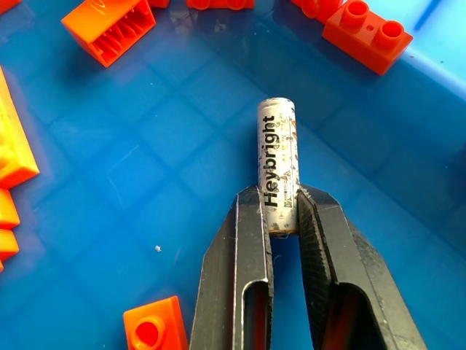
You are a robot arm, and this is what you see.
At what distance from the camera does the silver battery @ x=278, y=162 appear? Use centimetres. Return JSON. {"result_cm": 10}
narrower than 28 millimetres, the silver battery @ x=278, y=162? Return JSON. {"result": true}
